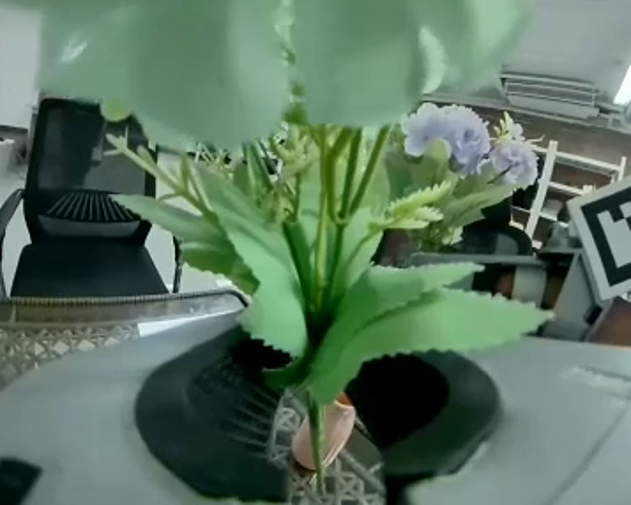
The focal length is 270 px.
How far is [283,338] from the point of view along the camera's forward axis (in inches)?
3.75

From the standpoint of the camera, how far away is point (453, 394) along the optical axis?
2.62 inches

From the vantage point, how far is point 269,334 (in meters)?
0.09

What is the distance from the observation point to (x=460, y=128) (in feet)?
0.58

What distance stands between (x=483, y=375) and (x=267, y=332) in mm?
66

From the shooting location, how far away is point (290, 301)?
0.10 m

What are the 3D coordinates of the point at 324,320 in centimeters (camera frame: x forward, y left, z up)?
(10.8, -0.4, -2.7)

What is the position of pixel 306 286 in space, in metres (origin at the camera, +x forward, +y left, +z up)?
(0.103, 0.003, -0.013)

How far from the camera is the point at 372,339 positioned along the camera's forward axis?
8.4cm

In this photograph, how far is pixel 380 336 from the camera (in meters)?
0.08

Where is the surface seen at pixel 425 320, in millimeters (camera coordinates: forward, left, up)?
(79, -32, -21)

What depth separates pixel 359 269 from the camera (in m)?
0.10

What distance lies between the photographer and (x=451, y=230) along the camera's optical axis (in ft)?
0.70
